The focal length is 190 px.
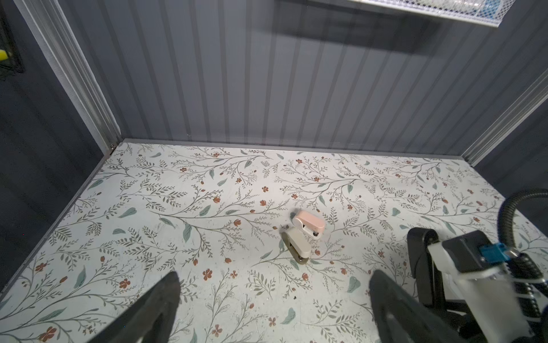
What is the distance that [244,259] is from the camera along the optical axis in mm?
360

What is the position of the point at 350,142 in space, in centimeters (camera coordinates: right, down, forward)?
(25.7, -9.0, 64.9)

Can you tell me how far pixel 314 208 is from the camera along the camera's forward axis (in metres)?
0.460

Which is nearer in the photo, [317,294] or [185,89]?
[317,294]

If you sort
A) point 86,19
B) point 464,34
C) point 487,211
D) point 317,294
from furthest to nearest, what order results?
1. point 487,211
2. point 464,34
3. point 86,19
4. point 317,294

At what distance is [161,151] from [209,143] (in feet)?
0.415

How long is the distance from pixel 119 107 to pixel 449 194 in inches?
36.89

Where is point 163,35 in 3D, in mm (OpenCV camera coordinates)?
(-239, -273, 415)

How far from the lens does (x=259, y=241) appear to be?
388mm

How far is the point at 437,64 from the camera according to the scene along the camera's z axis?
1.620 feet

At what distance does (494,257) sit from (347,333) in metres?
0.220

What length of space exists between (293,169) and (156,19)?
437mm

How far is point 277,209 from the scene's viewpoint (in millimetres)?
444

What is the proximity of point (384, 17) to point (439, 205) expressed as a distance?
18.02 inches

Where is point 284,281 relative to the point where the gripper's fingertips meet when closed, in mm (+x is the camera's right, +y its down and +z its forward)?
(19, 132, 250)

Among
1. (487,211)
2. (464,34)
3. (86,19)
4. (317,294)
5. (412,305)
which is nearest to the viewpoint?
(412,305)

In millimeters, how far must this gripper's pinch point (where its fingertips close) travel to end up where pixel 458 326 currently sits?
249

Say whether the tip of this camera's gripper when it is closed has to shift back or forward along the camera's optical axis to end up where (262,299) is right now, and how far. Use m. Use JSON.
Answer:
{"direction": "forward", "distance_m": 0.226}

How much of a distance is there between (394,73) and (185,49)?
51.7cm

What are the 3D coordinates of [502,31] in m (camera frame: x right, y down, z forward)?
(0.537, -0.308, 0.452)

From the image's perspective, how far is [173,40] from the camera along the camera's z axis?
422 mm

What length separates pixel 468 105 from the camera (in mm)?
581

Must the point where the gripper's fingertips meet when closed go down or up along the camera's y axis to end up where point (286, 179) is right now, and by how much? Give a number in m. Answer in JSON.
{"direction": "up", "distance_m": 0.030}

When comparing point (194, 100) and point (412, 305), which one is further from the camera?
point (194, 100)

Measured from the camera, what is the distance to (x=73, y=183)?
45.1 cm

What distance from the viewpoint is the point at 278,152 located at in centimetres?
58.0

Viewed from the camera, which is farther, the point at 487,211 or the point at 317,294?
the point at 487,211
